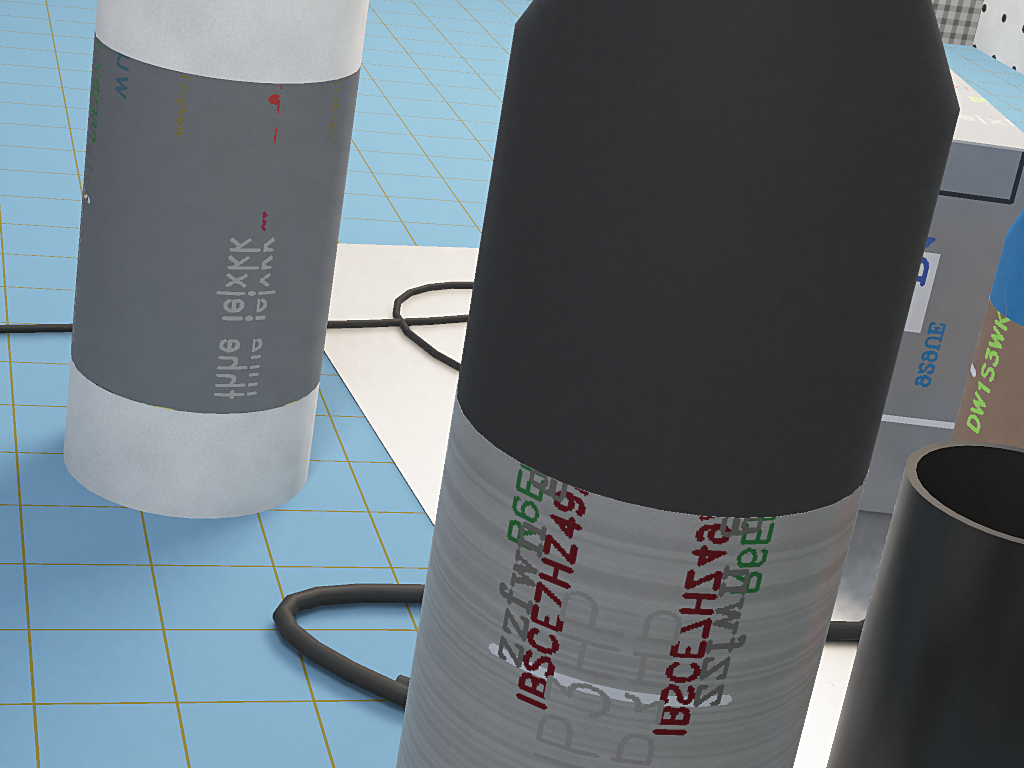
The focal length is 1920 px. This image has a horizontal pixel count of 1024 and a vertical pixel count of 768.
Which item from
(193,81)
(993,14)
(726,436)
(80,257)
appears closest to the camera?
(726,436)

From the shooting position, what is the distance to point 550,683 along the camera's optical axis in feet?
1.262

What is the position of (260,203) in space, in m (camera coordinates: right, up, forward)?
(-0.081, 0.058, 0.622)

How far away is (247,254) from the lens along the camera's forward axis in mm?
627

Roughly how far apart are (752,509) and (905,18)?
0.096 meters

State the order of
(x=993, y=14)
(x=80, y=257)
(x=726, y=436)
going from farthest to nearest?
(x=993, y=14) > (x=80, y=257) > (x=726, y=436)

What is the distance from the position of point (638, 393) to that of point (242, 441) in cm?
32.0

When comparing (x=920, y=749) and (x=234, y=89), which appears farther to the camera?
(x=234, y=89)

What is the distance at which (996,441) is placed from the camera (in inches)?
25.20

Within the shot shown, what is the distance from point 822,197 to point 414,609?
0.316 metres

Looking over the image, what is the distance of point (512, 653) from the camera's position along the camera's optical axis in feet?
1.271

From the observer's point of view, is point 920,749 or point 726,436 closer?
point 726,436

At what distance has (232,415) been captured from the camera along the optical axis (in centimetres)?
65.0

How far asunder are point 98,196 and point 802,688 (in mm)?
328

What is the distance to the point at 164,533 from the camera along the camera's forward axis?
2.129ft

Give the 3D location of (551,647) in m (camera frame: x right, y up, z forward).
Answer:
(0.008, -0.052, 0.382)

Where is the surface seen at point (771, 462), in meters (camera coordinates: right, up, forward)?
(0.049, -0.015, 0.365)

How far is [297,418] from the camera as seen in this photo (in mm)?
672

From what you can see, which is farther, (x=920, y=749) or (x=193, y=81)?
(x=193, y=81)

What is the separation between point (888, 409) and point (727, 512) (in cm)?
38.2

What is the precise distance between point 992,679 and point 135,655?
0.819 feet

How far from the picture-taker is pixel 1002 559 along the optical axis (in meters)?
0.496

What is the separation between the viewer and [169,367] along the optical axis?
0.639 metres
